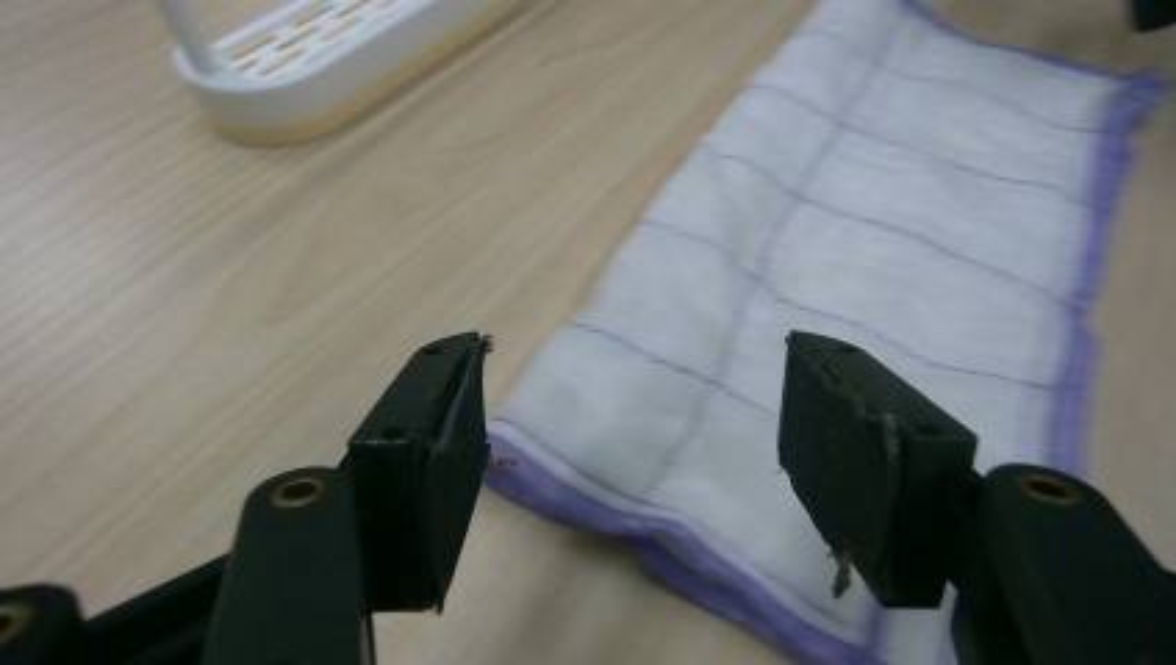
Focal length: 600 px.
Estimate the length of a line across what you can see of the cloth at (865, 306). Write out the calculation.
Physical span ≈ 14.4 cm
Opposite edges: (661, 192), (1082, 428)
Apparent span = √((1082 − 661)² + (428 − 192)²) = 483 px
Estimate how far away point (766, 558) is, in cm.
14.5
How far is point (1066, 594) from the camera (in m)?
0.052
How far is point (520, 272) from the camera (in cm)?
19.5
